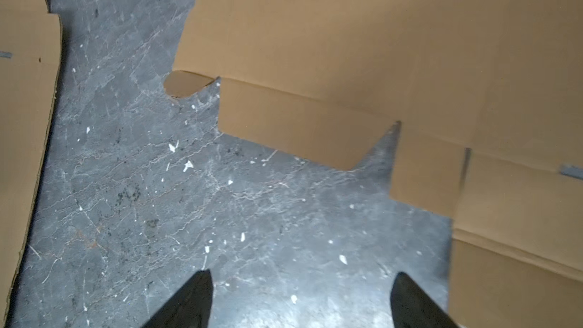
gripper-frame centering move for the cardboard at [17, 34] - Left by 344 mm, up by 71 mm.
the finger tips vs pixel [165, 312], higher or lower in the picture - Higher.
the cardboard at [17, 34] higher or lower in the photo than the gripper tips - Higher.
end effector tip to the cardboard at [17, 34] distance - 438 mm.
